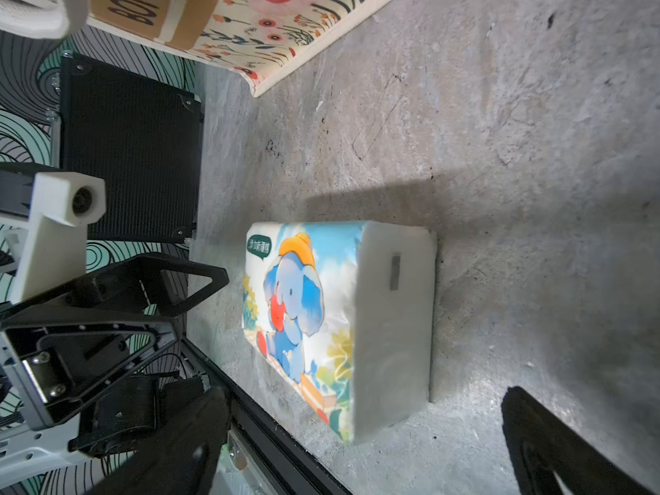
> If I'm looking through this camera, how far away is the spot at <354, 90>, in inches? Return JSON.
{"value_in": 8.5}
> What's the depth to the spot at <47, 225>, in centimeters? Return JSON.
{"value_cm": 19.9}
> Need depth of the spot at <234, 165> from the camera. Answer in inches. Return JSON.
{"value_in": 17.5}
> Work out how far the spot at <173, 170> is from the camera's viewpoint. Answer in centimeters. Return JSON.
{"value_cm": 60.6}
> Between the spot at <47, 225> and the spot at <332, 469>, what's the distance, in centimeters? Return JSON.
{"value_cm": 25.2}
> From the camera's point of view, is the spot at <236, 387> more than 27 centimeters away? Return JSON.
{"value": true}
